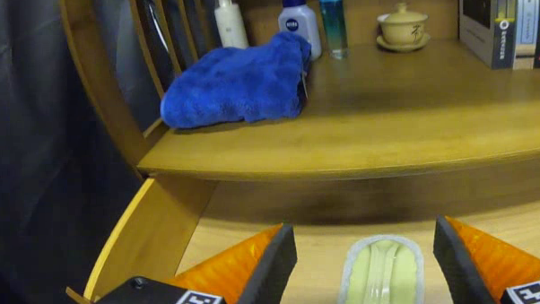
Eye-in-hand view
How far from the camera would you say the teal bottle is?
39.7 centimetres
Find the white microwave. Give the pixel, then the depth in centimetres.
White microwave not found
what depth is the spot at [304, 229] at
33.5 centimetres
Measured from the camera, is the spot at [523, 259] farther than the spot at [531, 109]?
No
